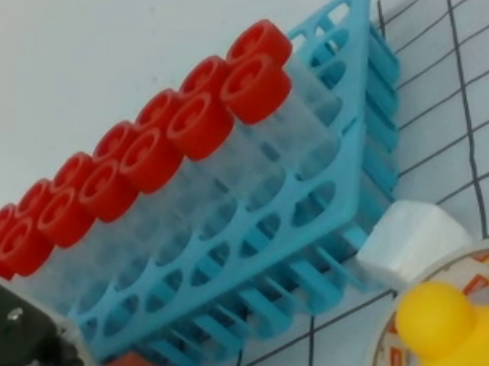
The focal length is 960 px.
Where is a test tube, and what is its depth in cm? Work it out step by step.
Location: (205, 131)
Edge pixels: (181, 107), (272, 199)
Span in pixels = √((272 − 181)² + (199 − 107)²) = 129 px
Real span ≈ 5.3 cm
Distance from the camera = focal length × real span ÷ span in pixels = 960 × 5.3 ÷ 129 = 39.4 cm
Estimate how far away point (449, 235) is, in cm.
36.8
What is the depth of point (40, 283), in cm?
45.4
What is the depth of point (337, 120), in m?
0.407
